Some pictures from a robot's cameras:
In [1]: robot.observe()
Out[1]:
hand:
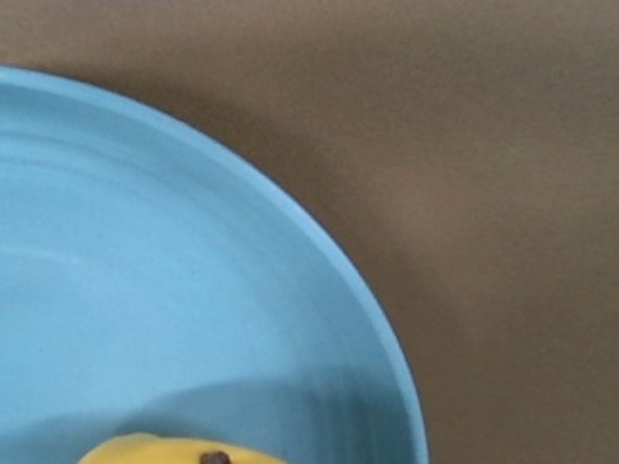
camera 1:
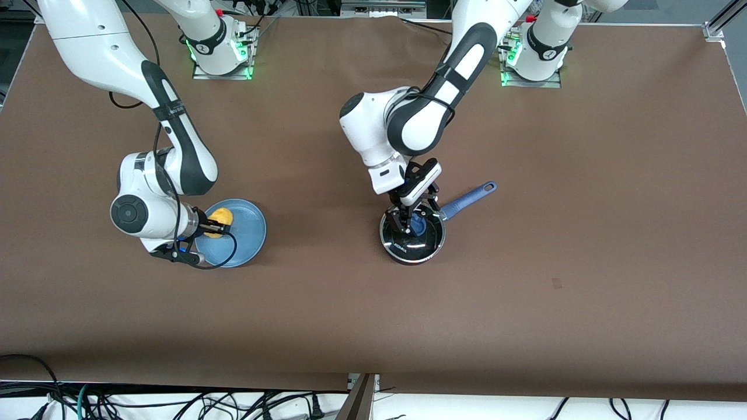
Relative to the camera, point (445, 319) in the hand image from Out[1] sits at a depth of 18.2 centimeters.
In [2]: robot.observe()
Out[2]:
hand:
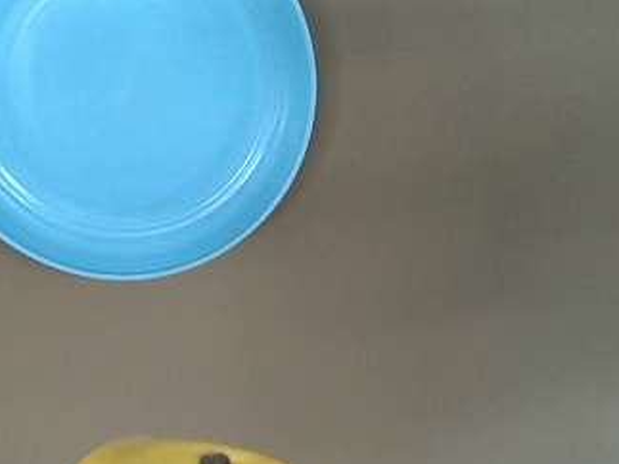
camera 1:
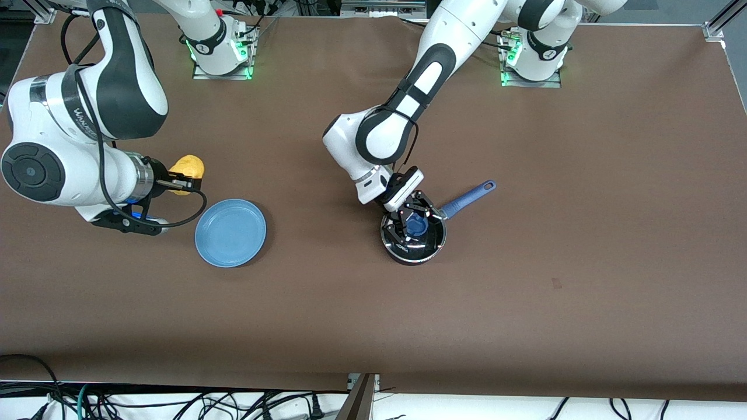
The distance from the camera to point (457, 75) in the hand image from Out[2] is 42.7 centimeters.
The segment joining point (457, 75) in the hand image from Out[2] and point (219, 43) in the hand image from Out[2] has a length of 13.2 centimeters.
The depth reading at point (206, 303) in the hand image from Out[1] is 16.5 centimeters.
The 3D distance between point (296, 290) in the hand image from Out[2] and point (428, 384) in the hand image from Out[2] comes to 11.8 centimeters.
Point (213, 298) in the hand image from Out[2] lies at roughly 44.5 centimeters from the camera.
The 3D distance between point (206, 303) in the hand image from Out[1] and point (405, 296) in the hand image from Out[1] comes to 4.8 centimeters.
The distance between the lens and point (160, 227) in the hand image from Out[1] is 15.8 centimeters.
